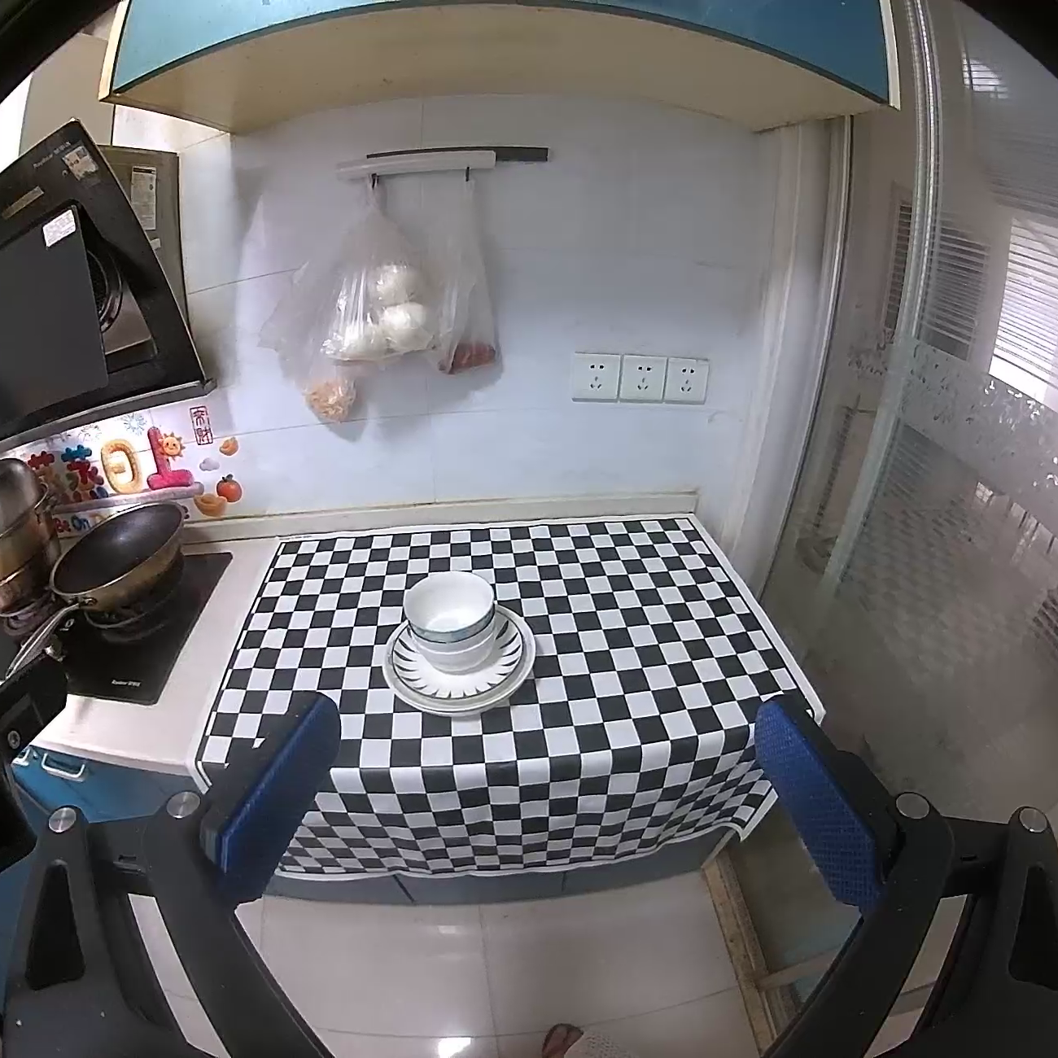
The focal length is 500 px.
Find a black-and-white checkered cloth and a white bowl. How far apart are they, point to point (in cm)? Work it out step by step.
Black-and-white checkered cloth: pixel (623, 747), depth ~ 63.6 cm
White bowl: pixel (448, 608), depth ~ 68.1 cm
Gap in the image plane ~ 30.3 cm
Depth gap = 68.1 - 63.6 = 4.5 cm
Distance = sqrt(gap in the image plane**2 + depth gap**2) = sqrt(30.3**2 + 4.5**2) = 30.6 cm
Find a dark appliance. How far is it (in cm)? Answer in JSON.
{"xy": [122, 655], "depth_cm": 67.8}
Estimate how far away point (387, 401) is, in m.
0.909
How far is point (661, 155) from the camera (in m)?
0.684
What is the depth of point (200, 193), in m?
0.582
